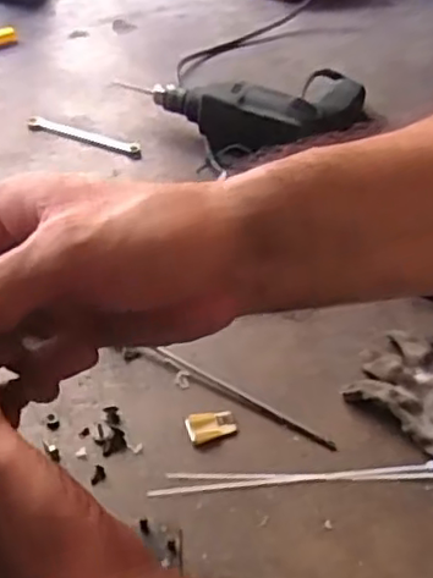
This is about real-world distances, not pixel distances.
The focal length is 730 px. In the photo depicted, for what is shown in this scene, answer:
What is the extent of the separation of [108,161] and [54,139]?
8.8 cm

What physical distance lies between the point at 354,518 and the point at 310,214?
0.372 metres

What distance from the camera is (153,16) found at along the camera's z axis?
1.271 m

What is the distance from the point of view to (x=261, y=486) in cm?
60.0

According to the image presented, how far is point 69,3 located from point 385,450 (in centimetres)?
94.8

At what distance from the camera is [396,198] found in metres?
0.304

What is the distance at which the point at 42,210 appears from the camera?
0.269m

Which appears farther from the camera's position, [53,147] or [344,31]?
[344,31]

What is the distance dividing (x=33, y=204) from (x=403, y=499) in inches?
17.55

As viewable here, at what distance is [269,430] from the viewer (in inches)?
25.44

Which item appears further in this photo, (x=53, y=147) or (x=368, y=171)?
(x=53, y=147)

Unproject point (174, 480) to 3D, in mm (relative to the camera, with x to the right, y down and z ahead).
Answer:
(-36, 162, 601)

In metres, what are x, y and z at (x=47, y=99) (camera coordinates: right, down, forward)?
(-0.229, -0.249, 1.053)

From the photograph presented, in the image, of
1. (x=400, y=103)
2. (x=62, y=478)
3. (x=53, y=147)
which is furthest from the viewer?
(x=400, y=103)

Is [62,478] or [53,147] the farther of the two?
[53,147]

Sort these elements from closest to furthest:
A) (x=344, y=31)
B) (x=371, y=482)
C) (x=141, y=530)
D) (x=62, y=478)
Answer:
(x=62, y=478) → (x=141, y=530) → (x=371, y=482) → (x=344, y=31)

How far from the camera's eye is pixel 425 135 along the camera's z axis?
1.060 feet

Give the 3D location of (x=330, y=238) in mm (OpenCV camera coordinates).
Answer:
(45, -18, 294)

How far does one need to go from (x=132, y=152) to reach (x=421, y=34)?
552 millimetres

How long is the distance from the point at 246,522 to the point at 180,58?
766mm

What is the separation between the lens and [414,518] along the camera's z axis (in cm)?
58.3

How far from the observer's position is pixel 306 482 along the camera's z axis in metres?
0.608

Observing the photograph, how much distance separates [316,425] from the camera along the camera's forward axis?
653 millimetres
